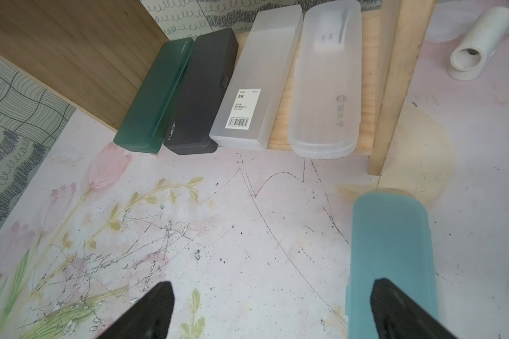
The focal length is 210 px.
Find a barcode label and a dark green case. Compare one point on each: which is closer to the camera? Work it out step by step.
Barcode label: at (244, 105), depth ≈ 25.9 cm
Dark green case: at (141, 134), depth ≈ 30.6 cm
Depths: 25.9 < 30.6
Closer to the camera: barcode label
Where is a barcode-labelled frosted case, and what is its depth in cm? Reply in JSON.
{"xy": [242, 127], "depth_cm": 24.7}
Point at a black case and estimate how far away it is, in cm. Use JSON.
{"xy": [210, 66], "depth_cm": 31.1}
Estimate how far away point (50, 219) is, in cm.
43.7
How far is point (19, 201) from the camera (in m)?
0.500
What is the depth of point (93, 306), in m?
0.323
